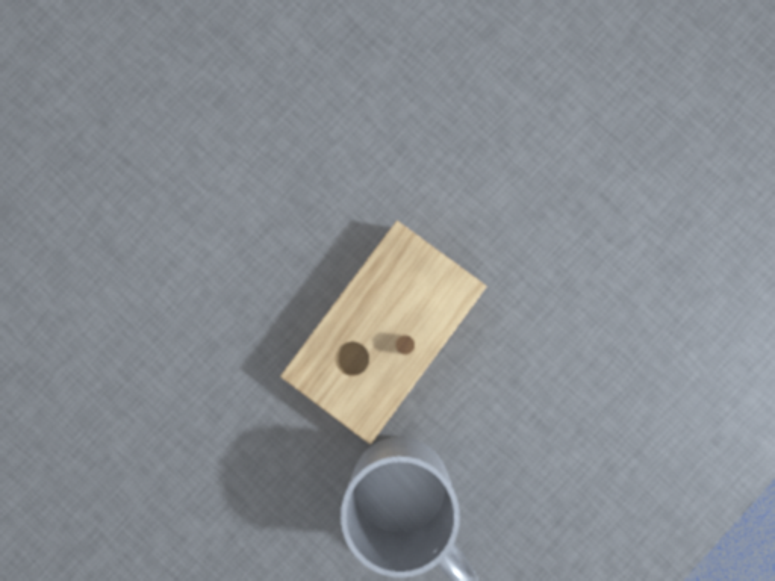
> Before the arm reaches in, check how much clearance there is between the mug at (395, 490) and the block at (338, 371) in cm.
0.4 centimetres
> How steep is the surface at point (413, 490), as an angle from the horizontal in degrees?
0°
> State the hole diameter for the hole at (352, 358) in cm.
2.3 centimetres
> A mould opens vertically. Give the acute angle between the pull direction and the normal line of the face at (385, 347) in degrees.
0°
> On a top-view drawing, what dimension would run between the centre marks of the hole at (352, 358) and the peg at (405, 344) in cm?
3.5 centimetres
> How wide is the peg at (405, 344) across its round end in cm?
1.2 centimetres
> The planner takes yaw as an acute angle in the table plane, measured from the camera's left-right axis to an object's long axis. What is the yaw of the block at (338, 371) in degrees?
53°
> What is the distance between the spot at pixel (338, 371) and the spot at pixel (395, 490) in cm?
9.5 centimetres
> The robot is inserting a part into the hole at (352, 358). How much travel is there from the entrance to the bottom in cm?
2.4 centimetres
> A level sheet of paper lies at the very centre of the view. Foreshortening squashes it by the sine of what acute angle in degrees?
86°
